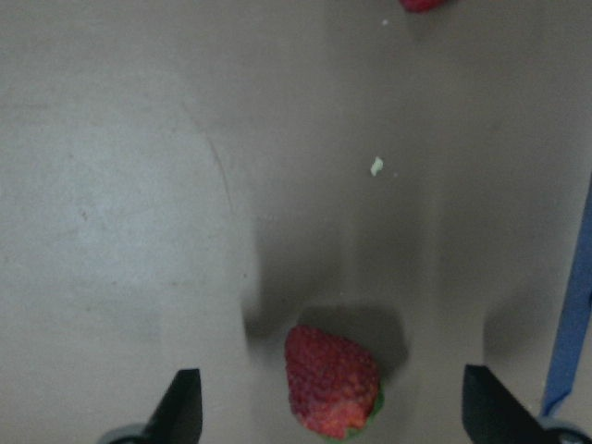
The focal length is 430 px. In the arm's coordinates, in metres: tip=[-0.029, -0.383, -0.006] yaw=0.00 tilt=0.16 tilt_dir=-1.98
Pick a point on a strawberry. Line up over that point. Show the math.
Strawberry: at (334, 384)
Spot straight below the gripper: (329, 377)
Error right in the picture ≈ 0.002 m
Error up in the picture ≈ 0.012 m
Picture right, in the arm's axes = (cos(yaw), sin(yaw)) = (cos(0.00), sin(0.00)) = (1.000, 0.000)
Picture up, in the arm's axes = (-sin(yaw), cos(yaw)) = (0.000, 1.000)
Move = error right × picture right + error up × picture up = 0.002 × (1.000, 0.000) + 0.012 × (0.000, 1.000) = (0.002, 0.012) m
New position = tip + move = (-0.029, -0.383) + (0.002, 0.012) = (-0.027, -0.371) m
Distance to move = √(0.002² + 0.012²) = 0.012 m
Lined up before the move (within 0.02 m)? 0.012 < 0.02, so yes
